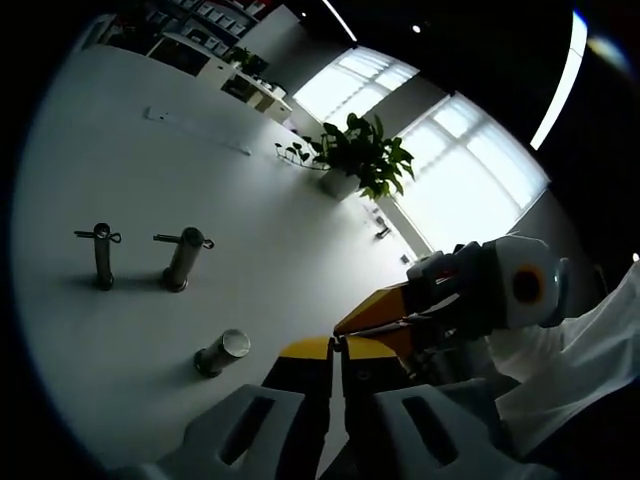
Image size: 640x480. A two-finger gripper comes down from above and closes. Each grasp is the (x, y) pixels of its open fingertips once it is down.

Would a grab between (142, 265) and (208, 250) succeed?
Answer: Yes

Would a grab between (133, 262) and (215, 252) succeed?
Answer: Yes

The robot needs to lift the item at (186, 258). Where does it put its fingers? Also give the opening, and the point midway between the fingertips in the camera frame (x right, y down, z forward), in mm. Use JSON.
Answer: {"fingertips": [[137, 261], [213, 256]], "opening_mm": 77, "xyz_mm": [-129, 12, 141]}

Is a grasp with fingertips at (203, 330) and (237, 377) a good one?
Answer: Yes

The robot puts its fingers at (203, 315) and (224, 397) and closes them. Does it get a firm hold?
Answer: Yes

